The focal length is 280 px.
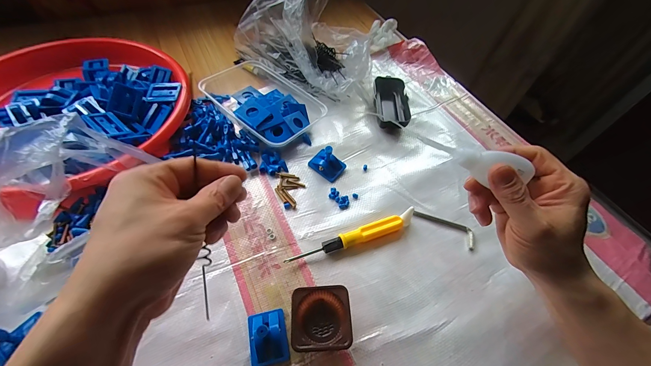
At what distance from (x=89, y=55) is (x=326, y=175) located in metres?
0.44

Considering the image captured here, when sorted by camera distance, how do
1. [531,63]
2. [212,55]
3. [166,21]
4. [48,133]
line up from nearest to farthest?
[48,133]
[212,55]
[166,21]
[531,63]

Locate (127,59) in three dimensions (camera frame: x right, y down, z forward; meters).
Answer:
(-0.337, -0.210, 0.481)

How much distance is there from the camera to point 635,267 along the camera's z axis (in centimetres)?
34.2

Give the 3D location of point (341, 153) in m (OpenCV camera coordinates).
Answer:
(0.023, -0.043, 0.411)

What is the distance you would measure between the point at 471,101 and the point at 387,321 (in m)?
0.41

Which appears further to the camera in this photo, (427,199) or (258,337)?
(427,199)

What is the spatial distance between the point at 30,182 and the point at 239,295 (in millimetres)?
249

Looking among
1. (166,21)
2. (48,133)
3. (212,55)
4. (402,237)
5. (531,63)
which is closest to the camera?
(48,133)

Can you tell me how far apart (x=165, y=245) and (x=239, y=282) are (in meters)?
0.15

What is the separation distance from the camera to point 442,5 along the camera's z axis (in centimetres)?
128.7

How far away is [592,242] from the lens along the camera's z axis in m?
0.36

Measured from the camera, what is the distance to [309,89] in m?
0.47

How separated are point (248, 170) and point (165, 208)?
0.20 metres

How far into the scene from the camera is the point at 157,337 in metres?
0.26

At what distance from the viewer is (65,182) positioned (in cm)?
27.3

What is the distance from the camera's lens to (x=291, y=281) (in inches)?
11.83

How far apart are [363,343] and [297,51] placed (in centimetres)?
41.4

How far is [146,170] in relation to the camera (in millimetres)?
190

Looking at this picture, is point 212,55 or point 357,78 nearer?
point 357,78

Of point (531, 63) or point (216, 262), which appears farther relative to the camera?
point (531, 63)

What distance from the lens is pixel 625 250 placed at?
35.3 centimetres

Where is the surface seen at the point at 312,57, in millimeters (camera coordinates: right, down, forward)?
(-20, -195, 439)
